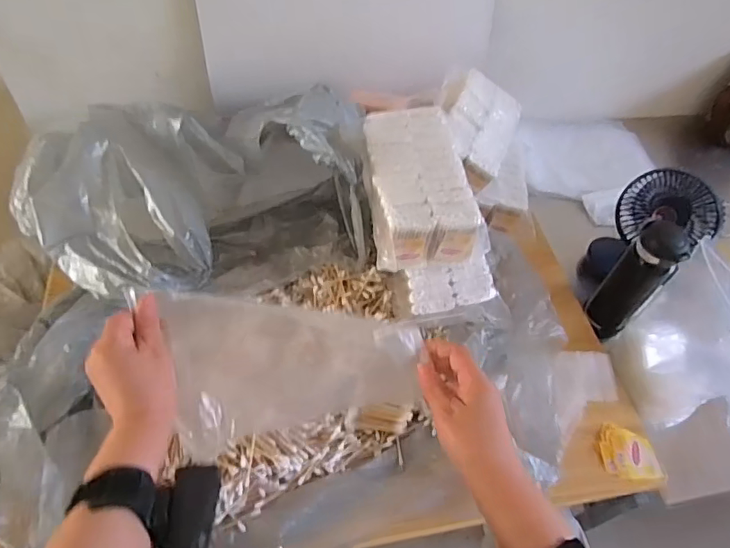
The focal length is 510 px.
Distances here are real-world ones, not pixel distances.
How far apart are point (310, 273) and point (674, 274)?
0.501 meters

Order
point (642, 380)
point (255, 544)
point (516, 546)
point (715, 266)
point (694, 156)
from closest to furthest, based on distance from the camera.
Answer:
point (516, 546) → point (255, 544) → point (715, 266) → point (642, 380) → point (694, 156)

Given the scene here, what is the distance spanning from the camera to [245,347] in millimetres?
654

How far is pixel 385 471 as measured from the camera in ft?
1.982

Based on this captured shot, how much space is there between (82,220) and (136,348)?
25.5 centimetres

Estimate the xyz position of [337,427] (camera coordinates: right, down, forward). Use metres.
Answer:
(-0.032, 0.184, 0.614)

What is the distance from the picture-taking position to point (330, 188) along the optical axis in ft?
2.484

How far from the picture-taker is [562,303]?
2.621 feet

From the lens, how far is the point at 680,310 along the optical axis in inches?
27.66

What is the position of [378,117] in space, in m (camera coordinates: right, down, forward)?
(0.018, -0.208, 0.680)

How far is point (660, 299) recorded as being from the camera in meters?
0.722

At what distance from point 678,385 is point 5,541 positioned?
79.3cm

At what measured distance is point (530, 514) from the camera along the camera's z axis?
389mm

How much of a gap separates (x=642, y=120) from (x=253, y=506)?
53.43 inches

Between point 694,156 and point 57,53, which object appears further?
point 694,156

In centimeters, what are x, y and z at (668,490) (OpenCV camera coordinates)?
(40.9, 29.2, 67.4)

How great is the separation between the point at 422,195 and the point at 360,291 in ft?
0.513

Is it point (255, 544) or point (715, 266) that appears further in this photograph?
point (715, 266)

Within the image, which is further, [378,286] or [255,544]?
[378,286]

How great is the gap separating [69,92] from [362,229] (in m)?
0.593

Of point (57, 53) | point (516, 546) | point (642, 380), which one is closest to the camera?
point (516, 546)

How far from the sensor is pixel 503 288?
0.732 m

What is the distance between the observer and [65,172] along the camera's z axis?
63.5 centimetres
